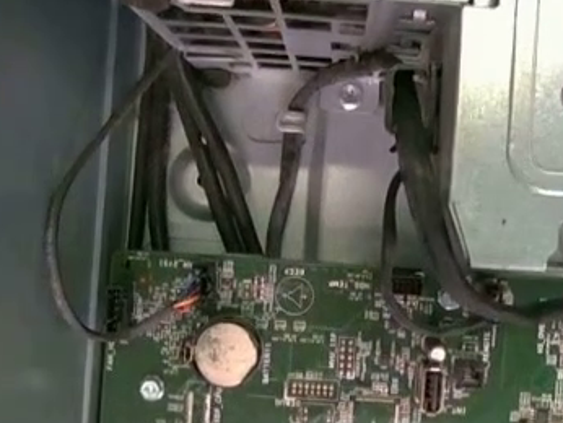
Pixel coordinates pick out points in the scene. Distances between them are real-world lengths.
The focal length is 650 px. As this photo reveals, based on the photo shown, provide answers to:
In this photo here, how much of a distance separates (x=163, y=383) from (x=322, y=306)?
0.057 meters

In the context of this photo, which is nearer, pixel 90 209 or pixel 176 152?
pixel 90 209

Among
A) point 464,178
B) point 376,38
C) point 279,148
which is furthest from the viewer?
point 279,148

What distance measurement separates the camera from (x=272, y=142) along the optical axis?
0.228 meters

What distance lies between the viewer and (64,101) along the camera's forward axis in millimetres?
178

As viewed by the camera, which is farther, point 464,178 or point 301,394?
point 301,394

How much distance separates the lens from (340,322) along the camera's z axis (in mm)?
210

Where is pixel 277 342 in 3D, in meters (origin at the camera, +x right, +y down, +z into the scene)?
(-0.001, 0.042, 0.212)

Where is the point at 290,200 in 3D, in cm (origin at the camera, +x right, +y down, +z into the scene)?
(0.3, -0.4, 22.4)

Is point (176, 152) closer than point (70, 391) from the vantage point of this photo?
No

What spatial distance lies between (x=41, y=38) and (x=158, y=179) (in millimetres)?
75

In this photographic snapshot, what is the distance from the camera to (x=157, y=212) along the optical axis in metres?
0.228

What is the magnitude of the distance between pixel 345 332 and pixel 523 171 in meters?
0.102

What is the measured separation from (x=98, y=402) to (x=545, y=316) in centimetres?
14.5

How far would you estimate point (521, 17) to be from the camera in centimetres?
12.4

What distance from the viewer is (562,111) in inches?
4.86

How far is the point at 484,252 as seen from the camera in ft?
0.414

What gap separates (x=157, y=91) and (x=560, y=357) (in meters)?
0.162

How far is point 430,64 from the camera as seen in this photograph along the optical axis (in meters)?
0.145

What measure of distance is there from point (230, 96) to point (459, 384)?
12.5 centimetres

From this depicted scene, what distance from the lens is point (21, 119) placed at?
0.156 m

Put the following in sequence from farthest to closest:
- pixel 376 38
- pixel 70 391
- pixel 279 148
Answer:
pixel 279 148 → pixel 70 391 → pixel 376 38

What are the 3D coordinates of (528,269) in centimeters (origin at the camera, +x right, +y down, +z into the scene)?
(4.9, 1.2, 12.6)
